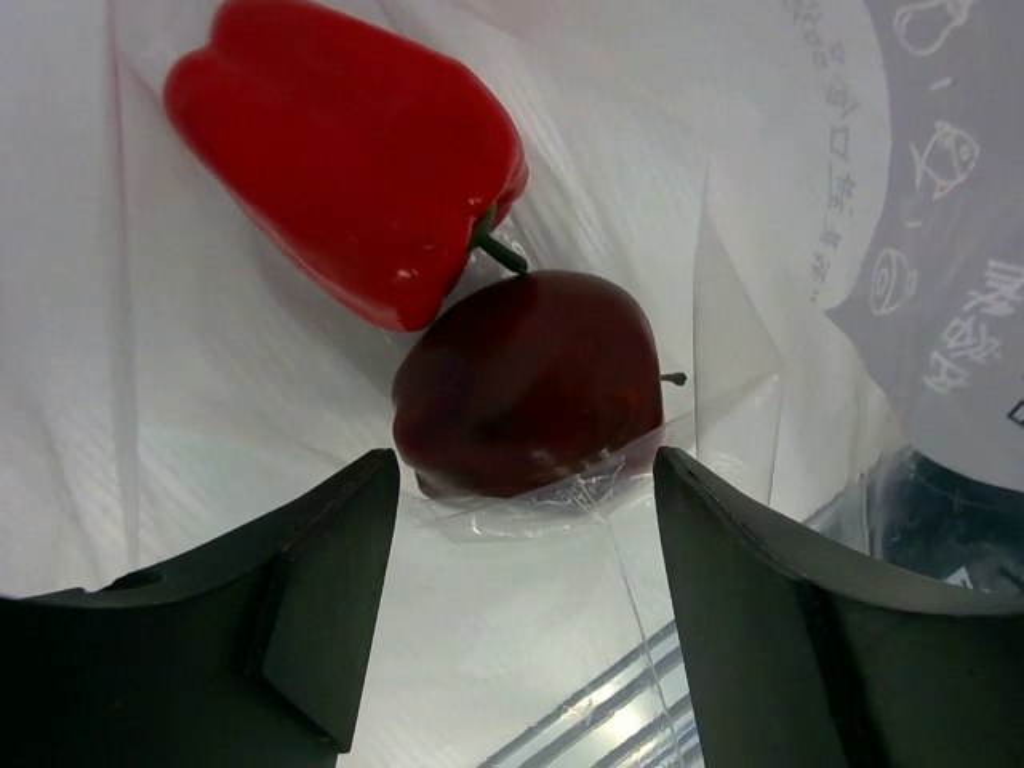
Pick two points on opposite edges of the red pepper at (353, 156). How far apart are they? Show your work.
Physical span ≈ 6.5 cm
Edge pixels: (272, 238), (451, 59)
Span in pixels = √((451 - 272)² + (238 - 59)²) = 253 px
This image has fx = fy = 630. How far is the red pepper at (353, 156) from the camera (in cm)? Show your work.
Depth = focal length × physical span / span in pixels = 630 × 6.5 / 253 = 16.2 cm
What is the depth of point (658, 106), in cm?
23.1
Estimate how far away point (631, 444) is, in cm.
18.5
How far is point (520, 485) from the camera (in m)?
0.173
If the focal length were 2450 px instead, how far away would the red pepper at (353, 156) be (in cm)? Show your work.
Depth = focal length × physical span / span in pixels = 2450 × 6.5 / 253 = 62.9 cm
